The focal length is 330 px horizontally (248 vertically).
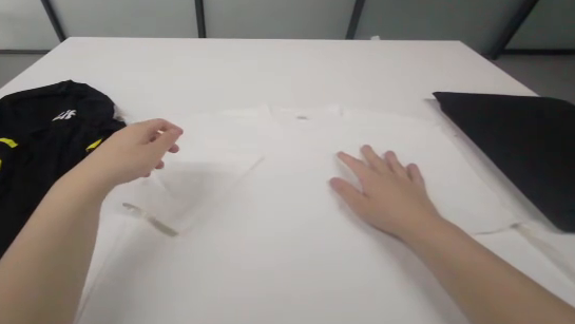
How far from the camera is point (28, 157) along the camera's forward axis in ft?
1.67

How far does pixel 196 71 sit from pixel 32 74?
42.3 cm

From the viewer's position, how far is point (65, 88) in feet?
2.14

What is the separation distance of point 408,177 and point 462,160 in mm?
136

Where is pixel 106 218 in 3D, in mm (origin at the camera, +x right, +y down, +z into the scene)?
(-248, 102, 469)

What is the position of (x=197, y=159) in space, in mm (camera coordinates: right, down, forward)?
(-152, -3, 564)

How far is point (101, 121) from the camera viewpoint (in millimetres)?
543

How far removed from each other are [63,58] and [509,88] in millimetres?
1111

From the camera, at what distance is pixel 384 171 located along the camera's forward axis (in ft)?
1.84

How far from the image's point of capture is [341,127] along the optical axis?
2.145 feet

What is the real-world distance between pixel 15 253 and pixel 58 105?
1.470 feet

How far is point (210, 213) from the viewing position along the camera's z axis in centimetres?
50.0

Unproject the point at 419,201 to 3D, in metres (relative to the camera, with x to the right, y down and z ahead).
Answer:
(0.165, 0.058, 0.506)

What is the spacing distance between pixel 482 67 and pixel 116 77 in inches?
36.27

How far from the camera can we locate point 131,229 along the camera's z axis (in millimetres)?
464

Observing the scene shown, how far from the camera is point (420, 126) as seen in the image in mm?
679

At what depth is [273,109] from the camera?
26.41 inches

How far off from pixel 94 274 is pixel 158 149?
7.74 inches
